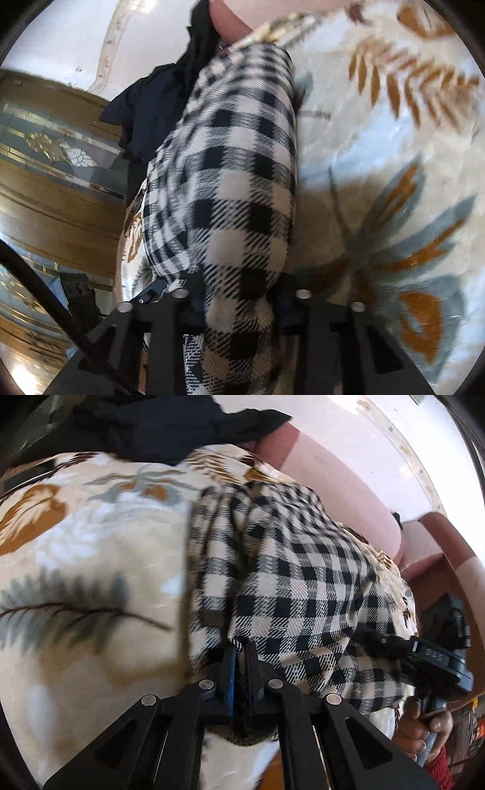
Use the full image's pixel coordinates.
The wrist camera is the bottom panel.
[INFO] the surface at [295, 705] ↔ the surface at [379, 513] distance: 811 millimeters
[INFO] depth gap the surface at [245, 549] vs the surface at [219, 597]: 22 millimeters
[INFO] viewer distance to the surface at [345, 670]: 140 millimeters
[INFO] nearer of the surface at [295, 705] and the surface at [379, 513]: the surface at [295, 705]
